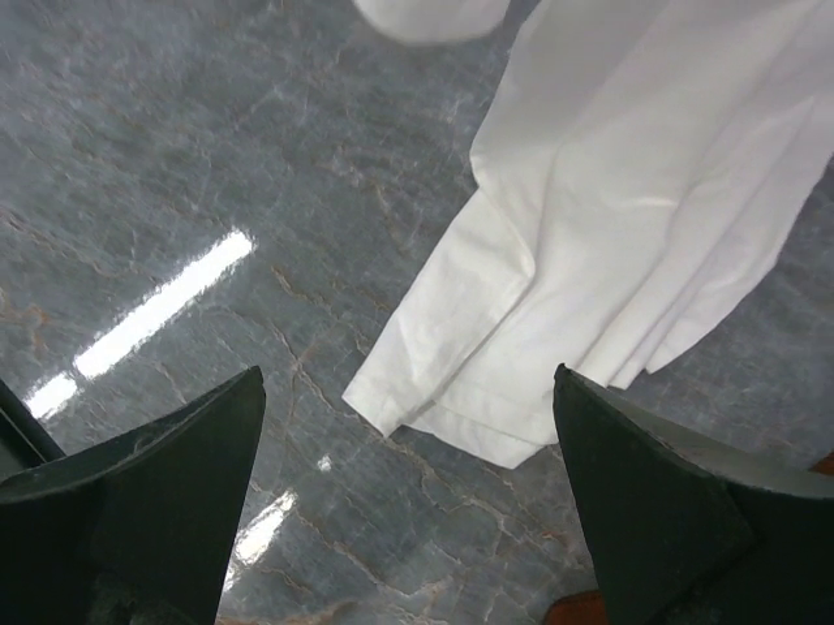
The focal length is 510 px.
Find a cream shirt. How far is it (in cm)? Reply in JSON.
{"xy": [626, 195], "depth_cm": 35.2}
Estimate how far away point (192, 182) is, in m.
0.331
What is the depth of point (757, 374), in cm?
36.2
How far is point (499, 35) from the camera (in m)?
0.369
